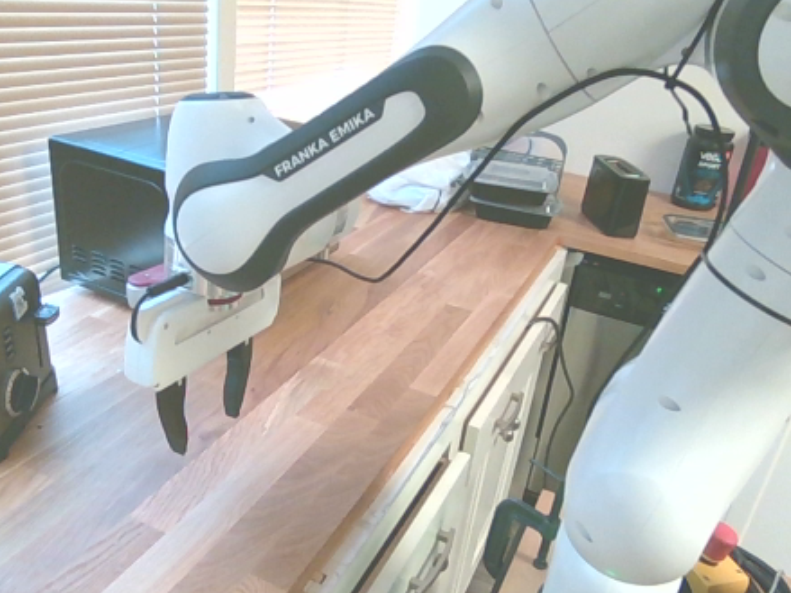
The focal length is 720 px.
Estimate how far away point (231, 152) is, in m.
0.610
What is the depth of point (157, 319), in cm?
62.0
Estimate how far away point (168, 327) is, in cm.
62.9
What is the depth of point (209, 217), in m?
0.514
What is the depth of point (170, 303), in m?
0.639
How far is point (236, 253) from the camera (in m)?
0.517
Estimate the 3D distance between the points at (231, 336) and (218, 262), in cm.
21.3
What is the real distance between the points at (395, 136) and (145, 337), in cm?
29.7
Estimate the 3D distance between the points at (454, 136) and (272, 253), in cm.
15.4
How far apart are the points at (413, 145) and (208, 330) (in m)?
0.313
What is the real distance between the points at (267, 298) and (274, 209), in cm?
27.2
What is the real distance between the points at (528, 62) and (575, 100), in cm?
4.6
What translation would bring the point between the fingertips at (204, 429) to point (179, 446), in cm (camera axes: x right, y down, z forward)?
-1.4, 0.8, -4.8
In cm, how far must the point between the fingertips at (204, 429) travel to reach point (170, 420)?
6.7
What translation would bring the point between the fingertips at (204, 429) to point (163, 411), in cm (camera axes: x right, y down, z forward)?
-2.6, -2.8, -6.2
